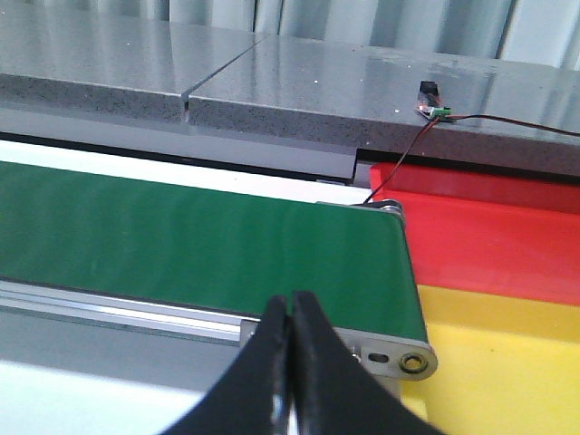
Operator: Determine the distance from the yellow tray at (507, 363) to the red tray at (489, 227). Answer in cm. Just the number.
Robot: 21.5
Operator: Judging by depth only, is the yellow tray at (507, 363) nearer to the viewer than pixel (206, 319)? Answer yes or no.
Robot: No
Operator: Depth of pixel (116, 131) from the viewer, in cm? Just the number.
Robot: 59.6
Operator: Hey, which is nearer the camera, the red tray at (489, 227) or pixel (242, 217)?
Robot: pixel (242, 217)
Operator: what depth is pixel (435, 174) at
Answer in cm. Just the number.
Robot: 56.6
Operator: Tell me which of pixel (395, 205) and pixel (323, 150) is more distant from the lens.
Robot: pixel (323, 150)
Operator: Could you estimate how far pixel (157, 217) is from the camera, in cm? Just the number.
Robot: 34.7
Operator: Quick check: how far is pixel (206, 319) from pixel (395, 205), in cm? Just the number.
Robot: 20.8
